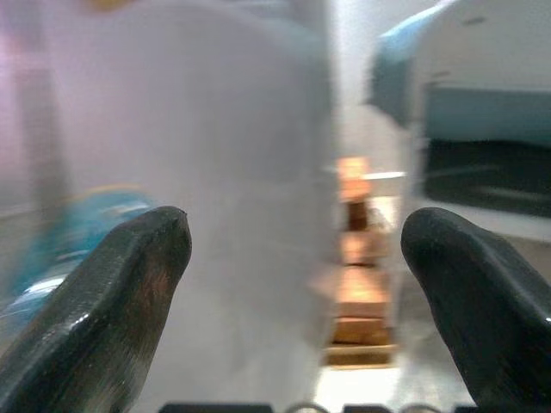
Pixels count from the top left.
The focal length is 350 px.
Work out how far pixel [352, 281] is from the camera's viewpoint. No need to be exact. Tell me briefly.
33 inches.

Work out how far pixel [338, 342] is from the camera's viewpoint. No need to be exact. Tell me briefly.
33 inches.

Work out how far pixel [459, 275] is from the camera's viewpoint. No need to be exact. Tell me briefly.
3 inches.

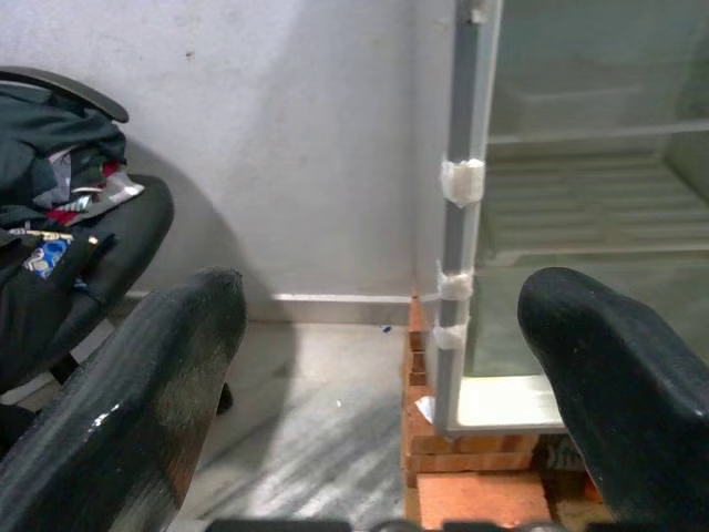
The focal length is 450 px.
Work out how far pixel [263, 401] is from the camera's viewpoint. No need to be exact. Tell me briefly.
40 inches.

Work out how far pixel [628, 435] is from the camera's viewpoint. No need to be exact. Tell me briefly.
3 inches.

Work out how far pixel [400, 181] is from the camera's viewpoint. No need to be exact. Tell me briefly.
36 inches.

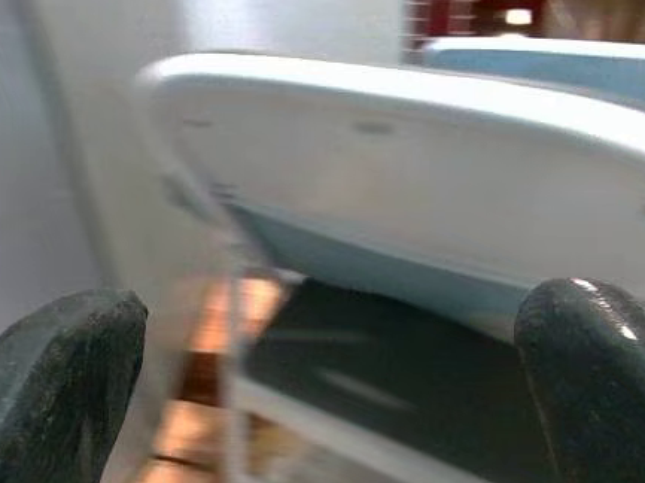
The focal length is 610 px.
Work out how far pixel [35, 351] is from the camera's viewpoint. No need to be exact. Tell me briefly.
3 inches.

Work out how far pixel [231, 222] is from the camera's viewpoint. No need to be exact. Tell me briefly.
22 inches.

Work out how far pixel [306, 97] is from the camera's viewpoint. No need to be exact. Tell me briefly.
13 inches.

